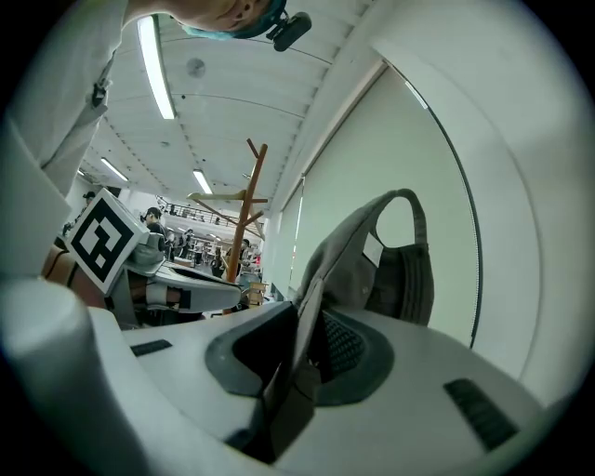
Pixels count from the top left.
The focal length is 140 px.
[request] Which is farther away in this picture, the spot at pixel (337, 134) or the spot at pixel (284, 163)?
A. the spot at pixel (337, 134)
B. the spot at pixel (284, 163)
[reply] B
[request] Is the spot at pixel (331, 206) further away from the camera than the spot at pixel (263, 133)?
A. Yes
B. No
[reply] B
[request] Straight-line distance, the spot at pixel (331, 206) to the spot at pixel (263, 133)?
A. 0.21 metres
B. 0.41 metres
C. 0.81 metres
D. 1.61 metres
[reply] D
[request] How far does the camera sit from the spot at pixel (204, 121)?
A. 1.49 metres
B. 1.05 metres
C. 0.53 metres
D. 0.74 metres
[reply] A
